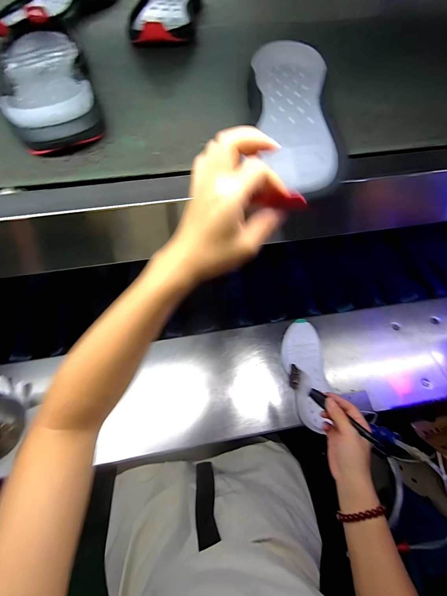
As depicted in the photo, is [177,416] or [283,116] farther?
[177,416]

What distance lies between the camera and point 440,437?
0.635 meters

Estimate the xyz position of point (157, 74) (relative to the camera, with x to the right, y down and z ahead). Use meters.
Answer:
(-0.119, -0.407, 0.504)

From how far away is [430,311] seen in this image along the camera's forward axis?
0.722 metres

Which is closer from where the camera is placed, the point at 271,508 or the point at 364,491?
the point at 364,491

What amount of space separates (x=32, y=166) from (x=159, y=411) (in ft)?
2.406

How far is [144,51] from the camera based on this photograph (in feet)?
1.710

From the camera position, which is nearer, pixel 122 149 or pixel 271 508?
pixel 122 149

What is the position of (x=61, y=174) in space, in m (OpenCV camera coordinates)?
(-0.195, -0.148, 0.333)

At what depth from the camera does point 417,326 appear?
69.2cm

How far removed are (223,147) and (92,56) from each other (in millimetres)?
469

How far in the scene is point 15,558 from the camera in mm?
180

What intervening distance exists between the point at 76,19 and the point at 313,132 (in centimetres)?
52.5

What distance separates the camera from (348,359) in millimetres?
649

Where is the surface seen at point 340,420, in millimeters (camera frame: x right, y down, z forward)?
(168, 176, 398)

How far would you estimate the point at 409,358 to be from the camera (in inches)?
25.18

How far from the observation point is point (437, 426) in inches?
26.42

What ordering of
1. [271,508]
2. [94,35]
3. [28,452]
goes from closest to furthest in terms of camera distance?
[28,452] < [271,508] < [94,35]

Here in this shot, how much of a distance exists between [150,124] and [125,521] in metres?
0.653

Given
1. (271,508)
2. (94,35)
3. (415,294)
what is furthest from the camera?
(415,294)

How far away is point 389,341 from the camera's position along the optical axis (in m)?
0.657

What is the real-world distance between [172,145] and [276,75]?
7.71 inches

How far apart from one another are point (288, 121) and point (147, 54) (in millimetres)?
367
